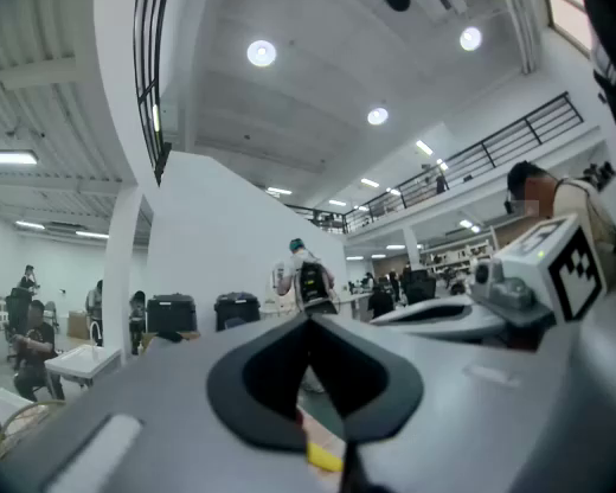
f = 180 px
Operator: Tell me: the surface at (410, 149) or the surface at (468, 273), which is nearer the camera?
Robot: The surface at (468, 273)
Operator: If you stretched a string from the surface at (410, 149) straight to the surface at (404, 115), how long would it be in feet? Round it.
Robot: 5 feet
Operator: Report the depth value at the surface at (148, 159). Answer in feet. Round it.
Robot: 6 feet
